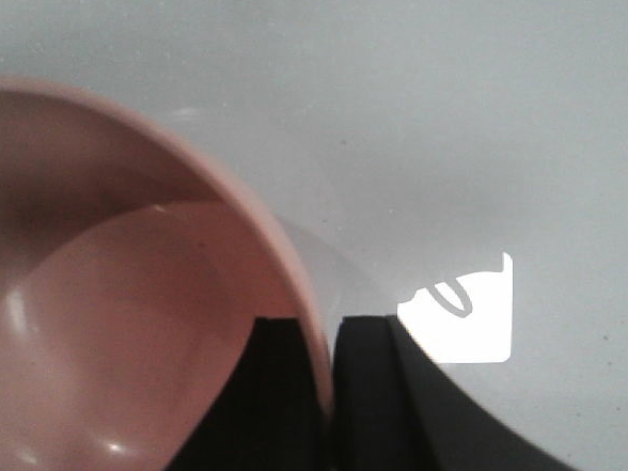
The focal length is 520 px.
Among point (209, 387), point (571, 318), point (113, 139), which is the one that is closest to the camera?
point (113, 139)

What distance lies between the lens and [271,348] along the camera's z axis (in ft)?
0.317

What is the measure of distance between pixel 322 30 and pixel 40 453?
0.485ft

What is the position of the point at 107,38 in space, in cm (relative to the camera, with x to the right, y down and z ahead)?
(-6.7, -6.4, 17.0)

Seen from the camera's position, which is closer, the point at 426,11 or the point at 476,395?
the point at 426,11

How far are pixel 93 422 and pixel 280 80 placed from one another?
11.7cm

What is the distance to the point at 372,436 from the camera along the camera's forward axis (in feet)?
0.255

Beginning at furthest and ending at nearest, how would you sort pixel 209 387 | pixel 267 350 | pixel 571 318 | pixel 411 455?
pixel 571 318, pixel 209 387, pixel 267 350, pixel 411 455

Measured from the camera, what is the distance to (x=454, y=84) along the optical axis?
0.543 feet

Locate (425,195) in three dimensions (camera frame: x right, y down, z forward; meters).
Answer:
(0.037, -0.013, 0.172)

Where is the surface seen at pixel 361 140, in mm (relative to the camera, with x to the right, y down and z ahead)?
(16, -31, 170)

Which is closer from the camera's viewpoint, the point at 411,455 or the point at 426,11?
the point at 411,455

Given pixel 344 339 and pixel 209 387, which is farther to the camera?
pixel 209 387

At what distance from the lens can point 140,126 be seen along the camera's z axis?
0.172 meters

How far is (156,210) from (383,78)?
0.082 m

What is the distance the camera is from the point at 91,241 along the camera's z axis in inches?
6.04

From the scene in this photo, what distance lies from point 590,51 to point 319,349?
13.0cm

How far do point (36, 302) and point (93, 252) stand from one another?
2.2 centimetres

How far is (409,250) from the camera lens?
0.176 m

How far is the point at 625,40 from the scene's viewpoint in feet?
0.523

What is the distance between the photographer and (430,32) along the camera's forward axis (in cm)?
16.3

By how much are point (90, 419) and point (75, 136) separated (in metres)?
0.082

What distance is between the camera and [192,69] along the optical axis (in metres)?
0.170
